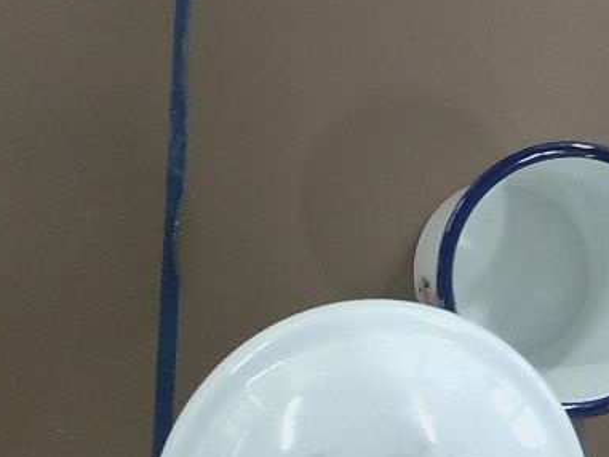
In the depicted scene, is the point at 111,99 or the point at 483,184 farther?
the point at 111,99

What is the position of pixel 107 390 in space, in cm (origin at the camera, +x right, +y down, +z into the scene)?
(-10.0, 8.2, 38.9)

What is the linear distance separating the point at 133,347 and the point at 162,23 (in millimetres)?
171

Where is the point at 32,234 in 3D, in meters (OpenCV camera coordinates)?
(-0.140, 0.003, 0.391)

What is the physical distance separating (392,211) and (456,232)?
10.8cm

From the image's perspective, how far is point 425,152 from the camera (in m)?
0.398

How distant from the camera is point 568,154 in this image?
29.5 cm

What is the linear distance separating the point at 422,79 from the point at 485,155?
5.4 cm

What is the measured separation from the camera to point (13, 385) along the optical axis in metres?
0.389

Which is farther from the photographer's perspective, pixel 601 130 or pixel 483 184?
pixel 601 130

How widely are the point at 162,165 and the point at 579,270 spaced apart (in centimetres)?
22.2

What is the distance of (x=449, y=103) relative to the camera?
399mm

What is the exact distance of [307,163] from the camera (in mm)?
396

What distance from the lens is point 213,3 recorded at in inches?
15.63

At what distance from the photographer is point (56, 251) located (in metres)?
0.391

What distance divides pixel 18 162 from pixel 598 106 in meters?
0.313

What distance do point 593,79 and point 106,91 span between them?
0.265m

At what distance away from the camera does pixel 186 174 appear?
394mm

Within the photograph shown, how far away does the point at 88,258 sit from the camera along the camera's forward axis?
1.284ft

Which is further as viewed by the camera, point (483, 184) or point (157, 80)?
point (157, 80)

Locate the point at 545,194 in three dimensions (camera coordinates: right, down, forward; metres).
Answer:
(0.119, -0.017, 0.361)
